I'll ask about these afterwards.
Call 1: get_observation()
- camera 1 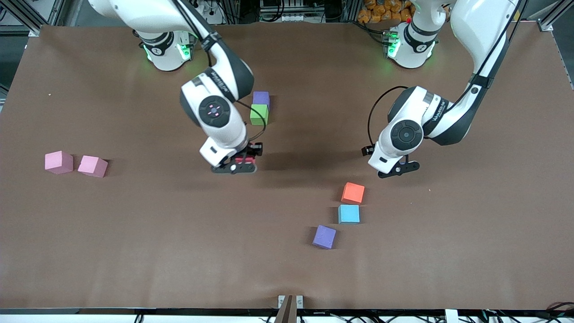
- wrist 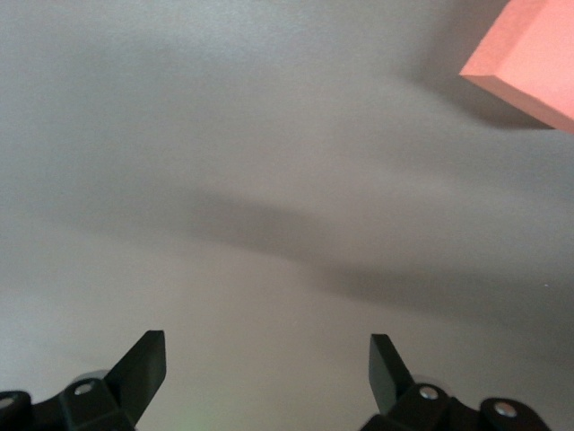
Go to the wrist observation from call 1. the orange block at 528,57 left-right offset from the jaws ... Right 4.0 inches
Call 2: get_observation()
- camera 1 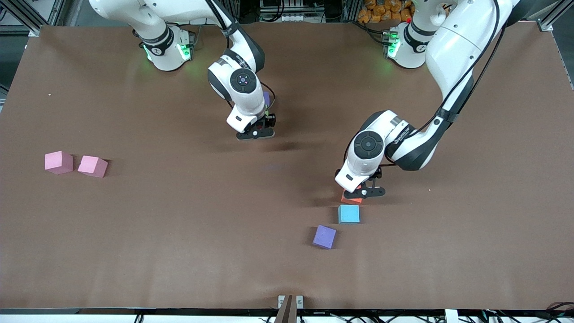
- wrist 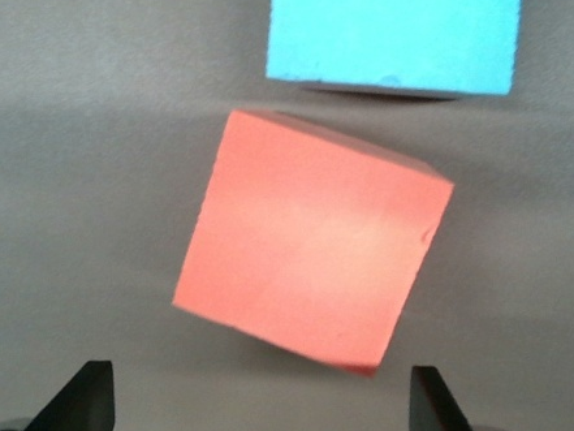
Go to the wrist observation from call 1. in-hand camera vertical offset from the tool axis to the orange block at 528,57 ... Up 5.0 inches
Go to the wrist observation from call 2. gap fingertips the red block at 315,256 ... 2.2 inches
